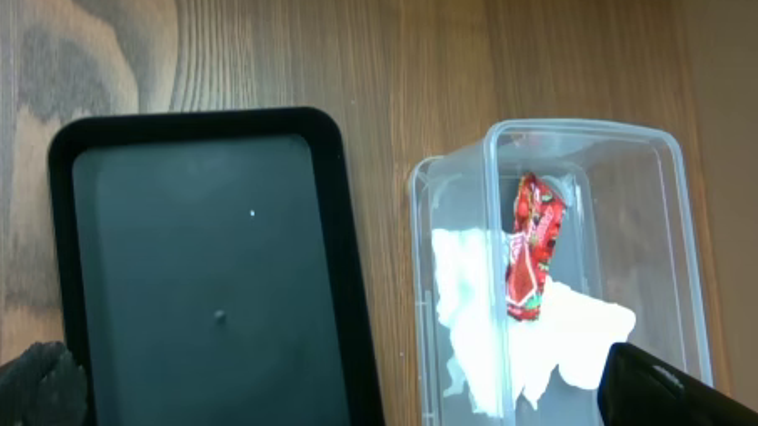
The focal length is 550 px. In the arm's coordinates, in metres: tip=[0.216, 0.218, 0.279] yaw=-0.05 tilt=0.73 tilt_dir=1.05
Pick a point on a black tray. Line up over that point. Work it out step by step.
Black tray: pixel (216, 306)
Where the gripper would land: (172, 302)
Error right in the picture ≈ 0.029 m
Error up in the picture ≈ -0.003 m
Picture right, in the arm's axes = (cos(yaw), sin(yaw)) = (cos(-0.05), sin(-0.05)) = (0.999, -0.050)
Picture up, in the arm's axes = (-sin(yaw), cos(yaw)) = (0.050, 0.999)
Move = error right × picture right + error up × picture up = 0.029 × (0.999, -0.050) + (-0.003) × (0.050, 0.999) = (0.029, -0.004) m
Target = tip + move = (0.216, 0.218) + (0.029, -0.004) = (0.245, 0.214) m
Length of the move = √(0.029² + (-0.004)²) = 0.029 m
Already lined up (within 0.02 m)? 0.029 ≥ 0.02, so no
